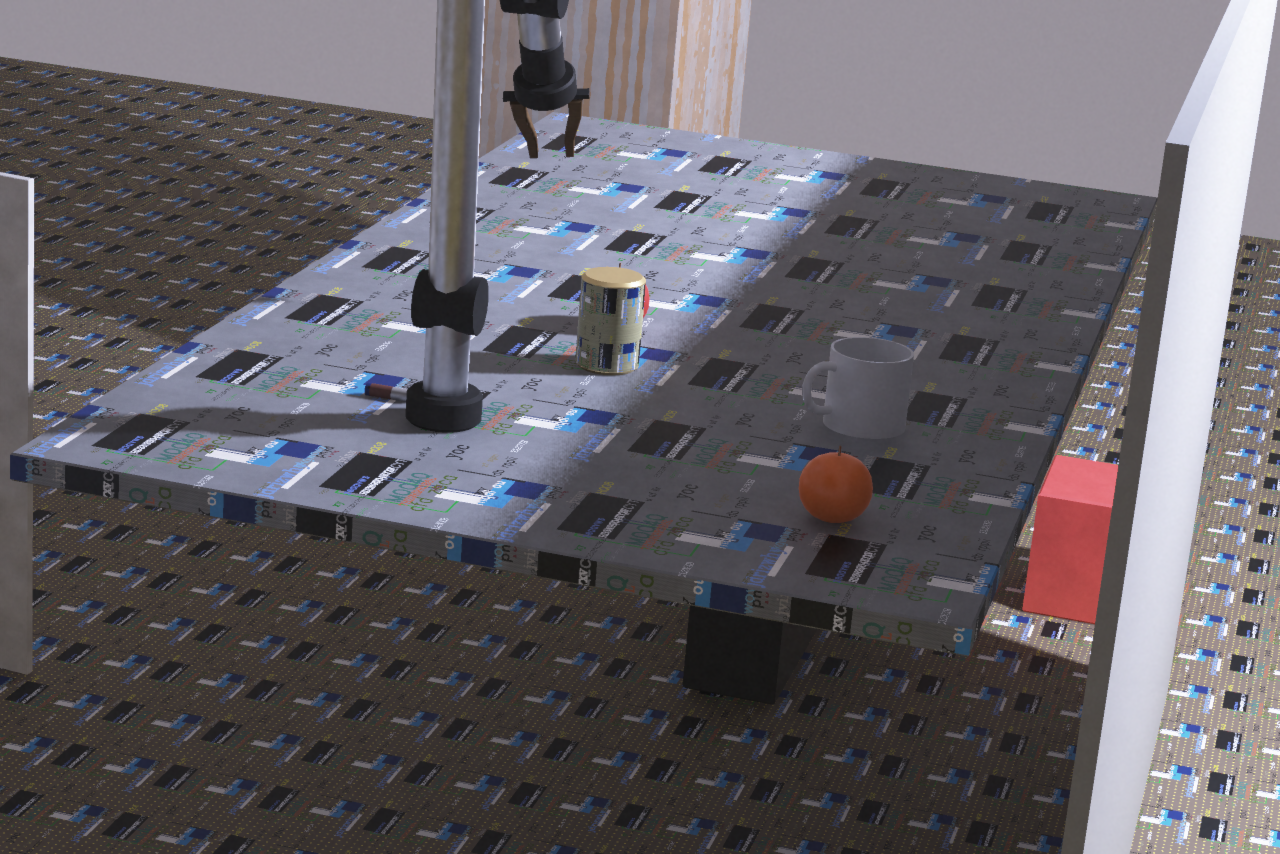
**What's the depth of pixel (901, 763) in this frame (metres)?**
Roughly 4.01 meters.

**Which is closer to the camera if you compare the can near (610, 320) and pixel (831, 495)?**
Pixel (831, 495).

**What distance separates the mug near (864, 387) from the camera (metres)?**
Roughly 2.90 meters.

